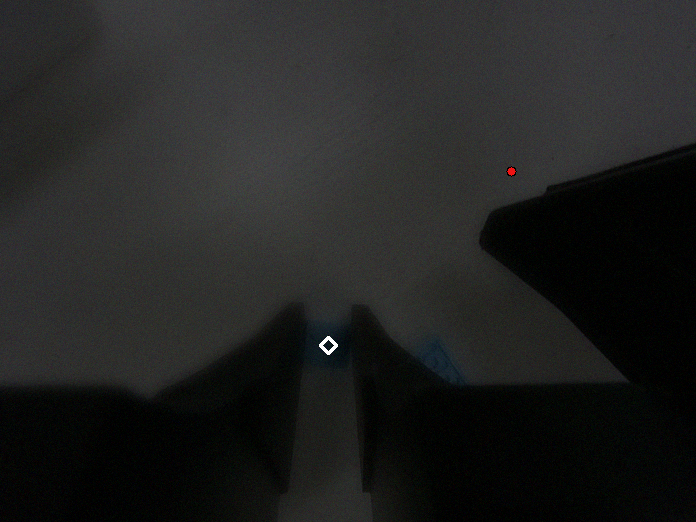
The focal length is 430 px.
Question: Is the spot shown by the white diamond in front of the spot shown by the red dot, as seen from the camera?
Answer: yes

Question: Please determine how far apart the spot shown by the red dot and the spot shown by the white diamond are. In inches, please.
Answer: approx 4.1 inches

